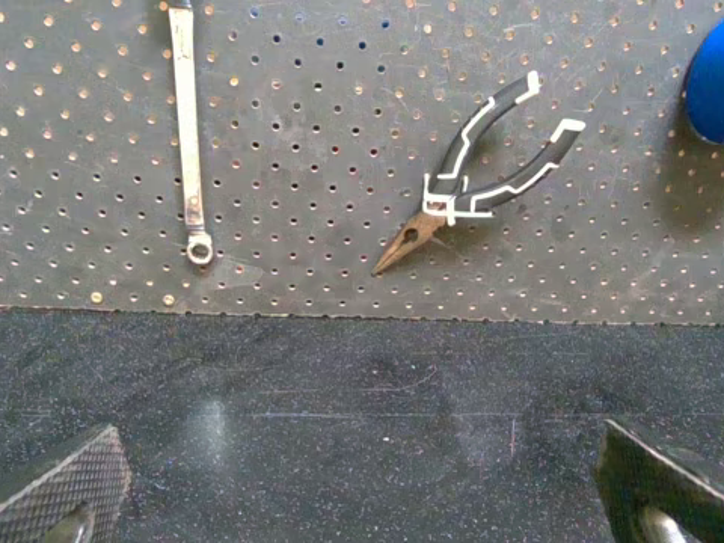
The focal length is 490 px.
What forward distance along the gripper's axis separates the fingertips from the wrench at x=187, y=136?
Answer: 235 mm
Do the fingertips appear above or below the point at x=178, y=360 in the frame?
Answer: Below
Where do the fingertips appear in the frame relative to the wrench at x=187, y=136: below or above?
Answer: Below
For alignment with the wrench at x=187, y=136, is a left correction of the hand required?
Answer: Yes
